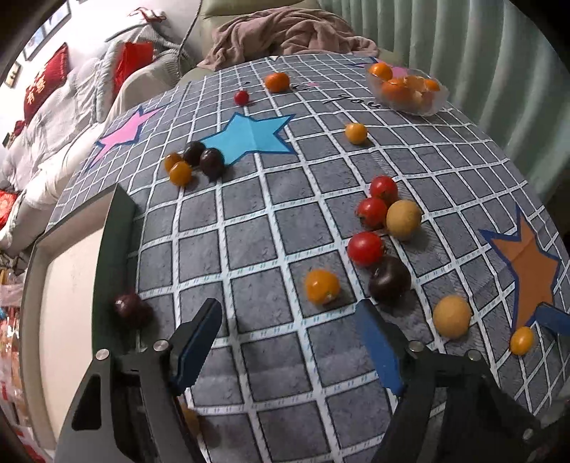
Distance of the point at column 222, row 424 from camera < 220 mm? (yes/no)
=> yes
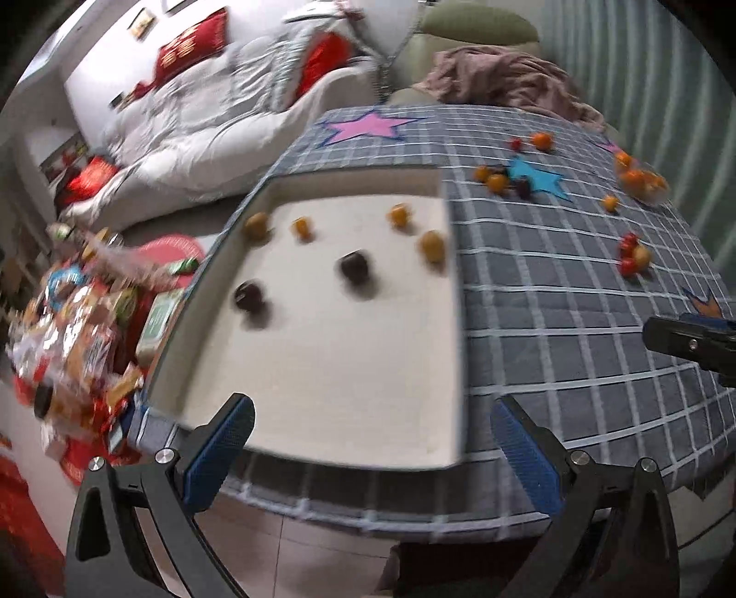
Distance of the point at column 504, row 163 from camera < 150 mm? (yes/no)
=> no
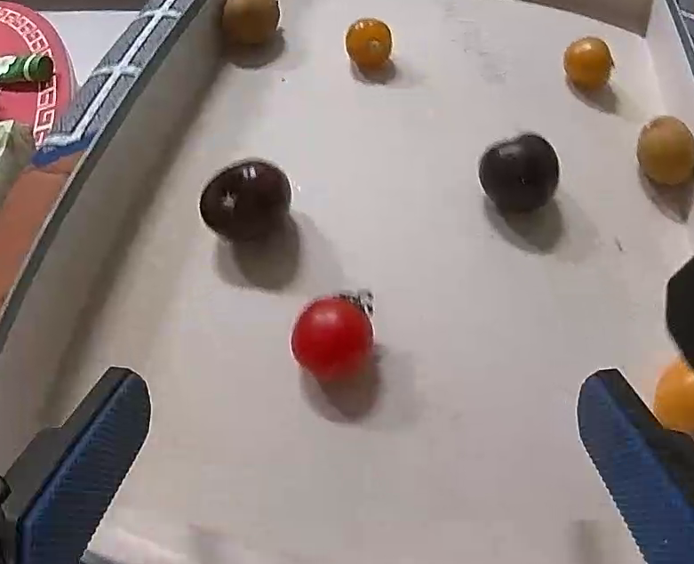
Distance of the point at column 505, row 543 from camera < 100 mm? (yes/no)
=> no
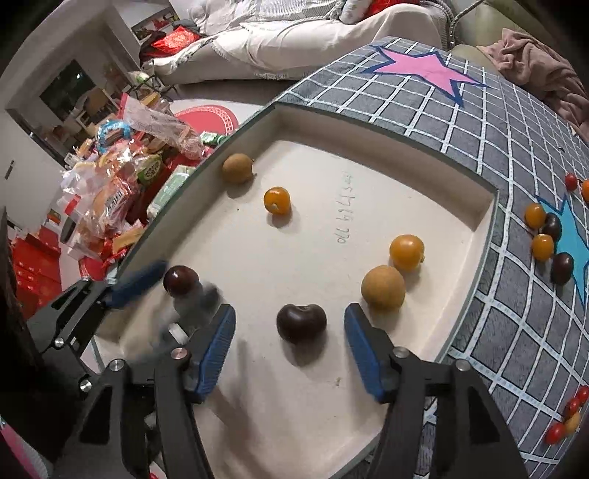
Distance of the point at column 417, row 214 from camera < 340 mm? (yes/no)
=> yes
